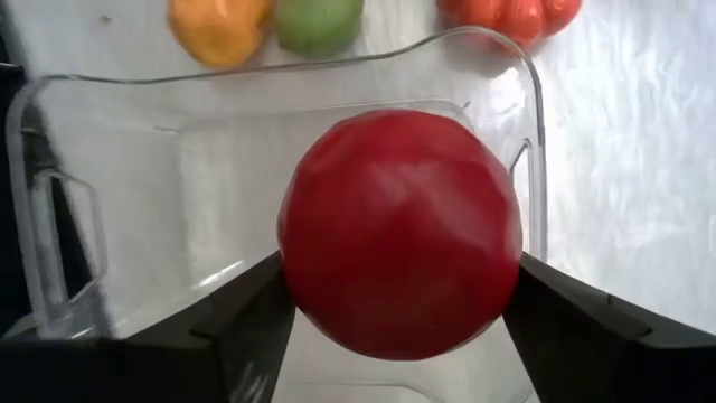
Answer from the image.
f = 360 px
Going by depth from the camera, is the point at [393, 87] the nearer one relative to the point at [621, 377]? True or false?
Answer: false
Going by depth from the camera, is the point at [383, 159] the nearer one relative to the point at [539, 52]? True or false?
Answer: true
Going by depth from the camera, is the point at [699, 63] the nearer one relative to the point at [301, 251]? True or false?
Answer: false
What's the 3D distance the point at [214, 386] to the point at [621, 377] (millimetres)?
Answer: 69 mm
